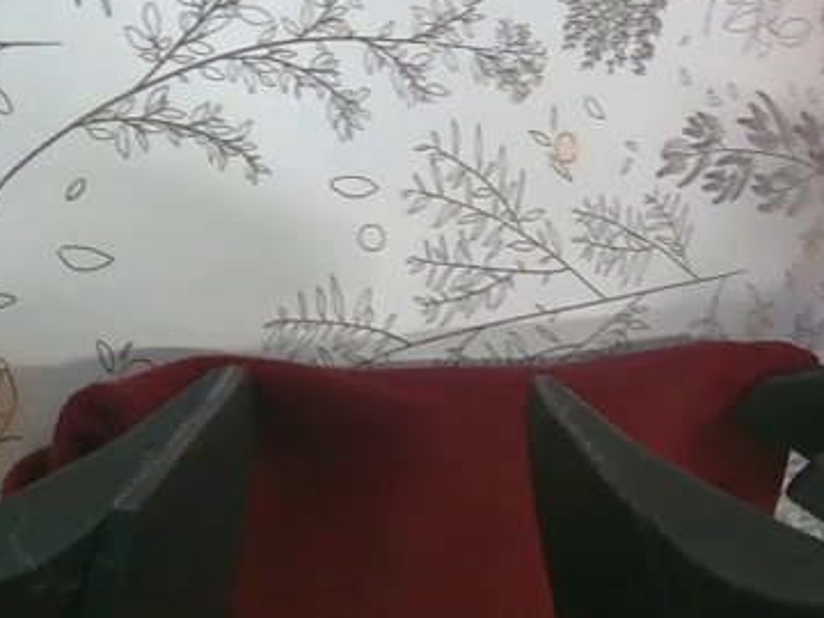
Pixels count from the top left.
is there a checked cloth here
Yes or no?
no
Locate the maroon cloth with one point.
(x=385, y=598)
